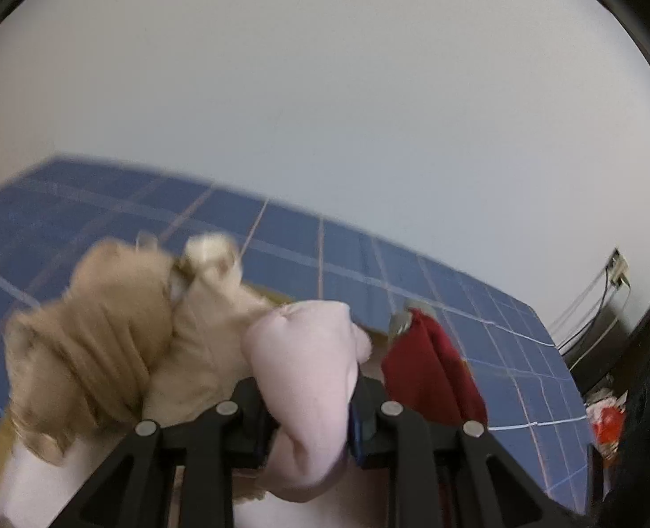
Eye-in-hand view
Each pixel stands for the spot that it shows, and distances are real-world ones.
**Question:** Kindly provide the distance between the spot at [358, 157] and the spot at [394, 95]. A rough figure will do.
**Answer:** Straight line: 116mm.

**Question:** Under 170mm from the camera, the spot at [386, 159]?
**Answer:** no

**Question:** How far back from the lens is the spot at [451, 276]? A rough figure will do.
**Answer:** 452mm from the camera.

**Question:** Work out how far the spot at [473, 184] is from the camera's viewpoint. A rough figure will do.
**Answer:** 408mm.

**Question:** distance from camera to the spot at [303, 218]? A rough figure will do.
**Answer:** 404mm from the camera.

